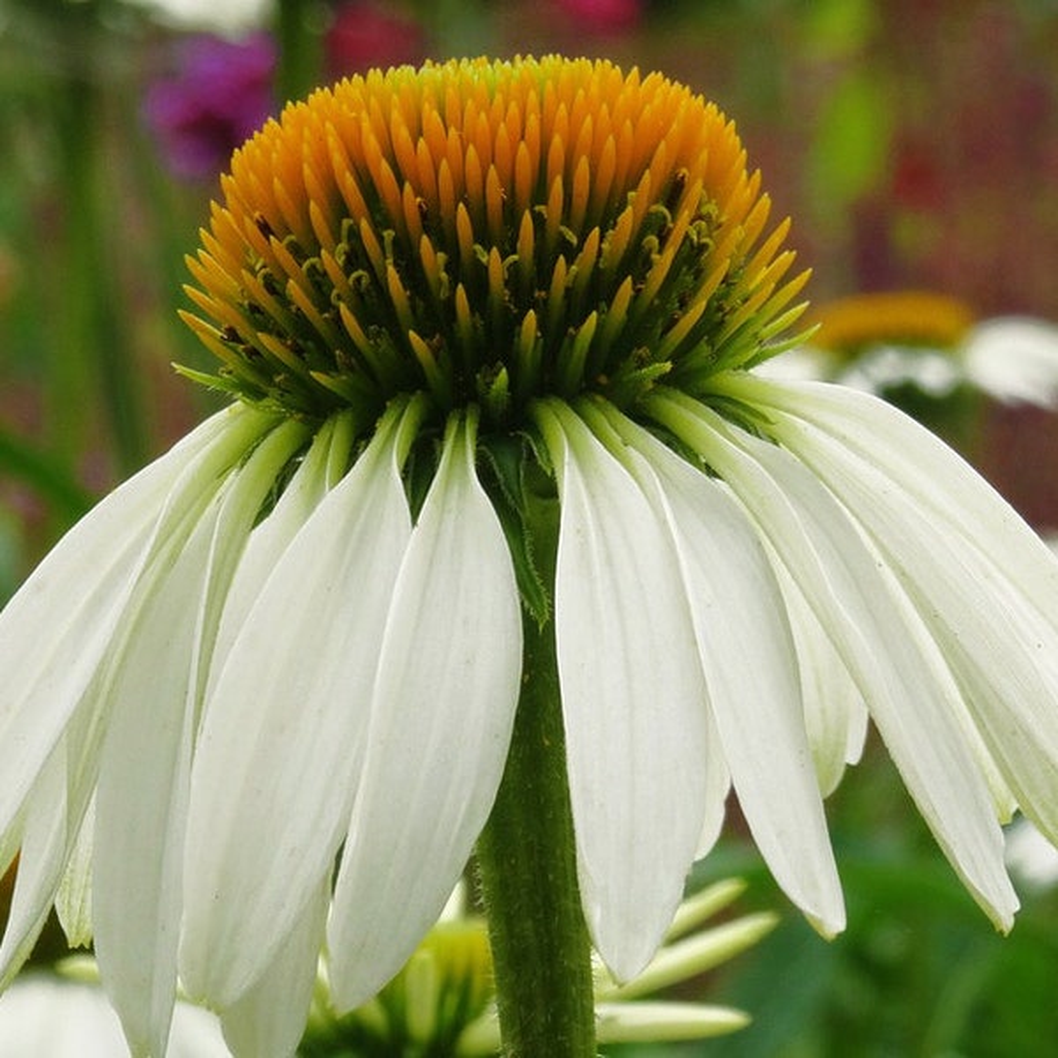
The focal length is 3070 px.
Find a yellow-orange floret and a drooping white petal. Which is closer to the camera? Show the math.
Yellow-orange floret: pixel (489, 242), depth ≈ 18.5 cm
Drooping white petal: pixel (161, 746), depth ≈ 15.8 cm
Compare the depths: 15.8 < 18.5
Answer: drooping white petal
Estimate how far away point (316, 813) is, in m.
0.148
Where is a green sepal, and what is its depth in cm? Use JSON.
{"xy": [519, 517], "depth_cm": 17.0}
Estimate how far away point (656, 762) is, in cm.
14.7
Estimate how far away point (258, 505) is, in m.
0.171
